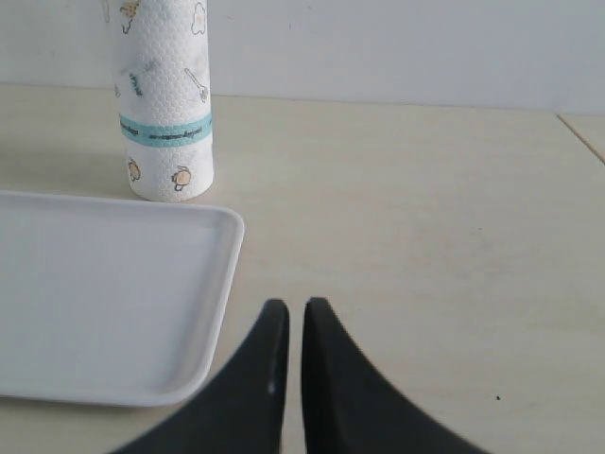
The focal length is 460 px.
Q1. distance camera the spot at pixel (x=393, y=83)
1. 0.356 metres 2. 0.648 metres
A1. 2

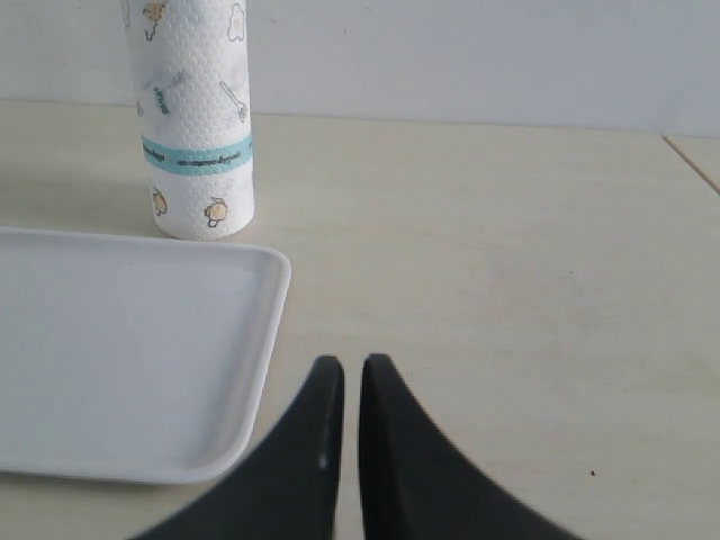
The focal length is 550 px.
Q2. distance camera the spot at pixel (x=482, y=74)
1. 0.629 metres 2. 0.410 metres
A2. 1

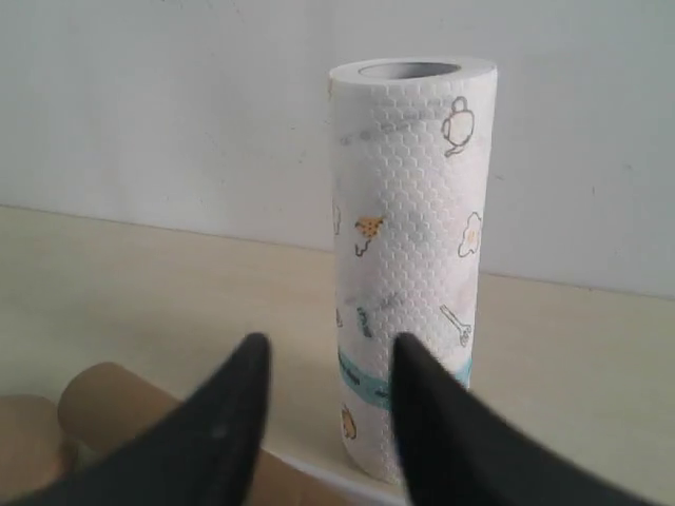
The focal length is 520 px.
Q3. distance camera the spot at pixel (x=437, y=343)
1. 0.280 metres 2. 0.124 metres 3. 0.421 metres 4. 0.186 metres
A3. 1

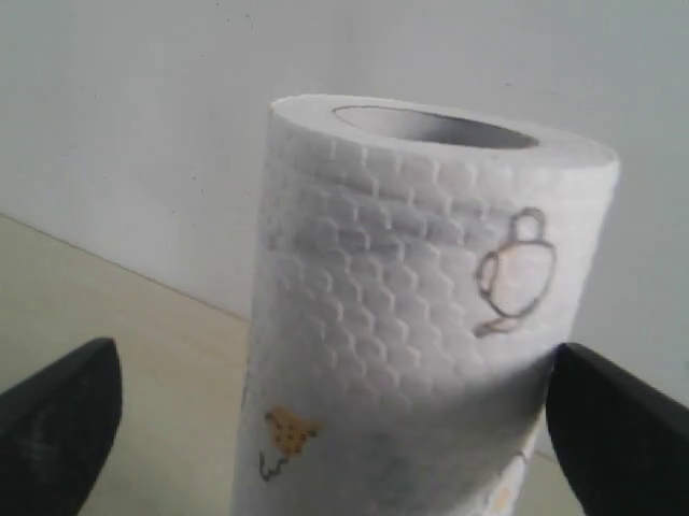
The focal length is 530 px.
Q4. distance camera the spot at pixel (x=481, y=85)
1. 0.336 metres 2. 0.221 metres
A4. 1

